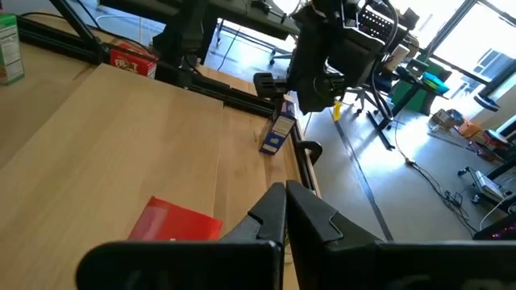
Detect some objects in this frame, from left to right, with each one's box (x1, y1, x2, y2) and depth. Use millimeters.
- cardboard box: [0, 12, 24, 85]; 472 mm
- red box: [129, 197, 223, 241]; 131 mm
- black desk: [367, 74, 443, 150]; 3372 mm
- cardboard box: [431, 109, 457, 130]; 4709 mm

